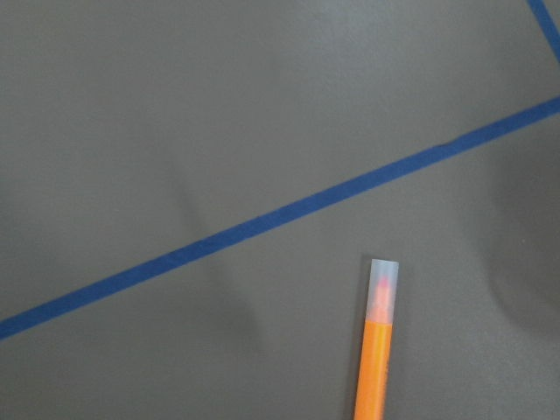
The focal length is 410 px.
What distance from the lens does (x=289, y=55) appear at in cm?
25.4

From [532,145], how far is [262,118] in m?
0.170

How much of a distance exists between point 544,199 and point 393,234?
0.323 ft

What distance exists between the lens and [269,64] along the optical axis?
25.3 cm

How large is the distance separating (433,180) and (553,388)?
0.143m

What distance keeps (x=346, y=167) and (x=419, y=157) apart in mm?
46

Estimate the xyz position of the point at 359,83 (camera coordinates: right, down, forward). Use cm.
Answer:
(5.0, -8.0, 25.4)

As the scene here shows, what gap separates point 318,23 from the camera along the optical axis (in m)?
0.257

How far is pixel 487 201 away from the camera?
9.85 inches

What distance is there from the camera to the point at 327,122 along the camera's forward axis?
0.823 feet

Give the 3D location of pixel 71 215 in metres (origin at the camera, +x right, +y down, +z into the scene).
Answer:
(-0.123, 0.002, 0.240)

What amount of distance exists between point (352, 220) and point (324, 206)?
1.9 cm

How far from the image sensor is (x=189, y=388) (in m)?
0.233

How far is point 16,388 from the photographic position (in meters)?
0.230

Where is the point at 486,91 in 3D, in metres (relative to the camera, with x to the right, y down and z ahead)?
(0.131, -0.076, 0.257)

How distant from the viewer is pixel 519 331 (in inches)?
9.59

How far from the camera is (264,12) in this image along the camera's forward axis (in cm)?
25.6

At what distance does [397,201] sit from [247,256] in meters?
0.097
